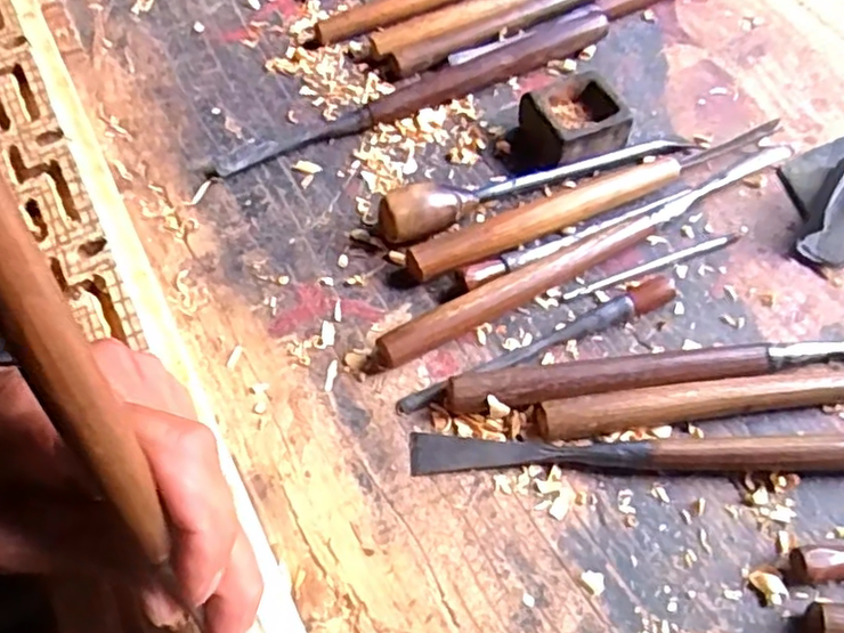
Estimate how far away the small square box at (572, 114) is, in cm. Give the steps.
Edge pixels: (516, 120), (632, 120)
Actual size across the view ≈ 6.7 cm
Size in the image = 632 - 516 = 116 px
Focal length ≈ 740 px
Depth = focal length * actual size / size in the image = 740 * 6.7 / 116 = 42.7 cm
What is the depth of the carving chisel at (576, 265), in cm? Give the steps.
Edge pixels: (368, 363), (787, 151)
Actual size across the view ≈ 24.6 cm
Size in the image = sqrt((787 - 368)^2 + (363 - 151)^2) = 470 px
Depth = focal length * actual size / size in the image = 740 * 24.6 / 470 = 38.7 cm
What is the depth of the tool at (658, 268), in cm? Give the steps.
Edge pixels: (564, 301), (736, 236)
Actual size across the view ≈ 9.7 cm
Size in the image = sqrt((736 - 564)^2 + (301 - 236)^2) = 184 px
Depth = focal length * actual size / size in the image = 740 * 9.7 / 184 = 39.0 cm
